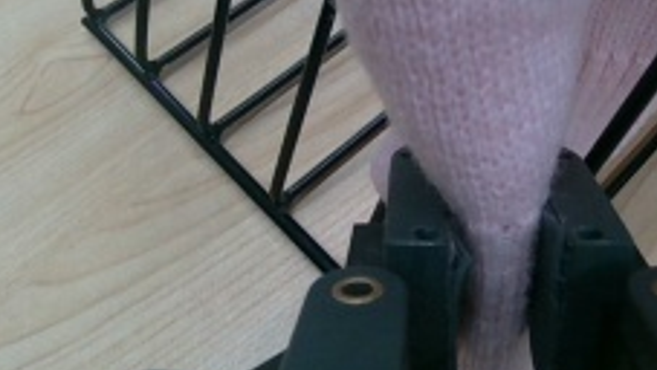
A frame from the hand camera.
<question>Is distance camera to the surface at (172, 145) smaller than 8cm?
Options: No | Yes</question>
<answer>No</answer>
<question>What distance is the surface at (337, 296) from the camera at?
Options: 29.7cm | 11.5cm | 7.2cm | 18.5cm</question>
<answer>7.2cm</answer>
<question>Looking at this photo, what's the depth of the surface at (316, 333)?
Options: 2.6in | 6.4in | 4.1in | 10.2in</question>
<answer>2.6in</answer>
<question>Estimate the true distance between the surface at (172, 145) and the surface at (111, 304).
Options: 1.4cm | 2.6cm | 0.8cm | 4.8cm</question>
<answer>4.8cm</answer>
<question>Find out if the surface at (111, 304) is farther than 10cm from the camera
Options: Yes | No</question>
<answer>Yes</answer>
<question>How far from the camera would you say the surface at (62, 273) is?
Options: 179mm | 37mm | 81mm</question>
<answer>179mm</answer>
